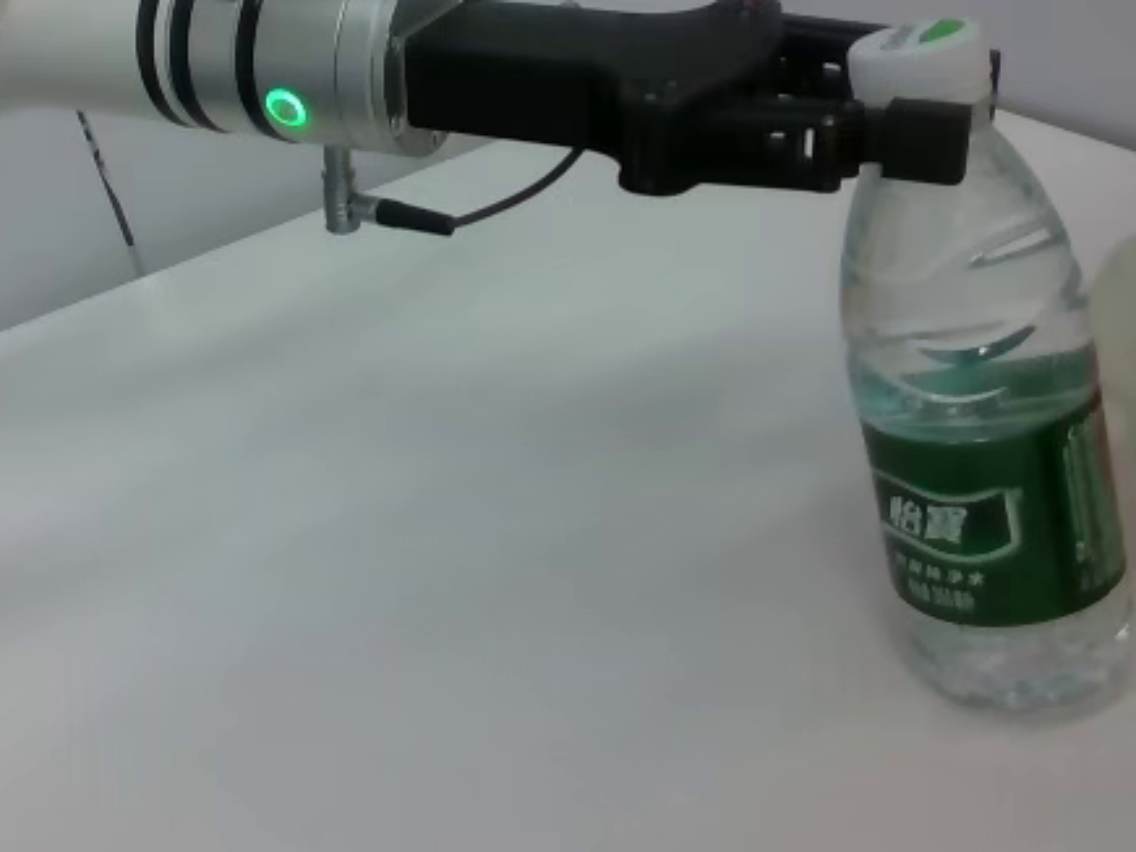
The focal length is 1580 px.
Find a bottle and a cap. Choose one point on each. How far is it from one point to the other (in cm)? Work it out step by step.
Bottle: at (972, 367), depth ≈ 38.5 cm
Cap: at (938, 58), depth ≈ 36.9 cm
Difference in the image plane ≈ 7.4 cm
Depth difference = 38.5 − 36.9 = 1.6 cm
Total distance = √(difference in the image plane² + depth difference²) = √(7.4² + 1.6²) = 7.6 cm
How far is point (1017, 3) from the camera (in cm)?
74.7
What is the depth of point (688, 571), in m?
0.521
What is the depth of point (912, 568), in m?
0.415
